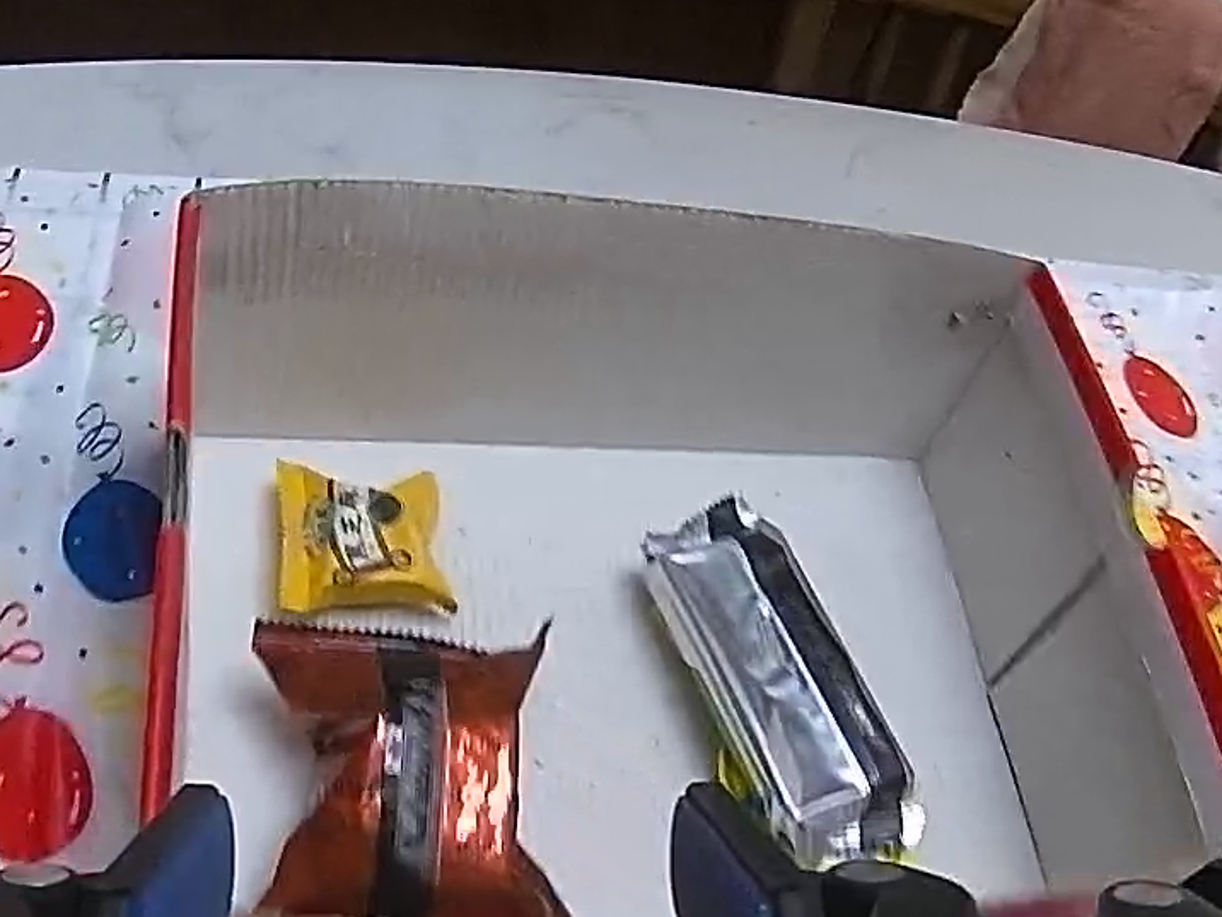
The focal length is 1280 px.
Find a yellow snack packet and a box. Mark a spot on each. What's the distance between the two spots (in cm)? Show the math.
Yellow snack packet: pixel (349, 545), depth: about 38.4 cm
Box: pixel (586, 367), depth: about 41.9 cm
Difference in the image plane: about 9.5 cm
Depth difference = 41.9 - 38.4 = 3.5 cm
Distance = sqrt(difference in the image plane^2 + depth difference^2) = sqrt(9.5^2 + 3.5^2) = 10.1 cm
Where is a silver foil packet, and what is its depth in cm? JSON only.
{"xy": [804, 730], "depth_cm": 35.9}
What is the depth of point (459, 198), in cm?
36.4
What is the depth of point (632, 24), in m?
1.92
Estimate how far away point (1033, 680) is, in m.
0.39
